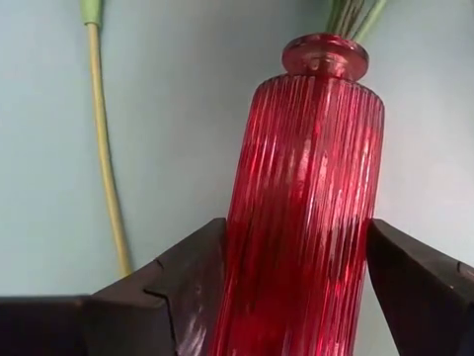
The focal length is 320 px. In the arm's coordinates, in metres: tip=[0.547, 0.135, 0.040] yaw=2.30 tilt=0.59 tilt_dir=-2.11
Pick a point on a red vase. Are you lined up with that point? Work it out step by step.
Red vase: at (305, 188)
Where the gripper would land: (298, 233)
Gap right in the image ~ 0.004 m
Gap up in the image ~ 0.012 m
Image right, in the arm's axes = (cos(yaw), sin(yaw)) = (cos(2.30), sin(2.30)) = (-0.666, 0.746)
Image up, in the arm's axes = (-sin(yaw), cos(yaw)) = (-0.746, -0.666)
Move = gap right * image right + gap up * image up = 0.004 * (-0.666, 0.746) + 0.012 * (-0.746, -0.666) = (-0.012, -0.005) m
Goal = tip + move = (0.547, 0.135) + (-0.012, -0.005) = (0.535, 0.130) m
Distance to move = sqrt((-0.012)**2 + (-0.005)**2) = 0.013 m
Lined up (within 0.02 m)? 0.013 < 0.02, so yes
